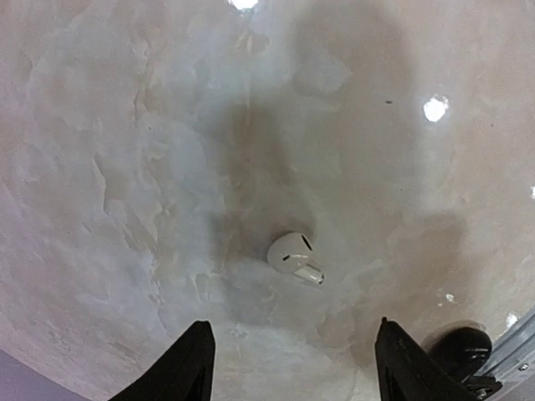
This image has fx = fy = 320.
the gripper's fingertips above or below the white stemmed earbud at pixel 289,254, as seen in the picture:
below
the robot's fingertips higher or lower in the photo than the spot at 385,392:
higher
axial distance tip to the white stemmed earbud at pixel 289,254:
0.037m
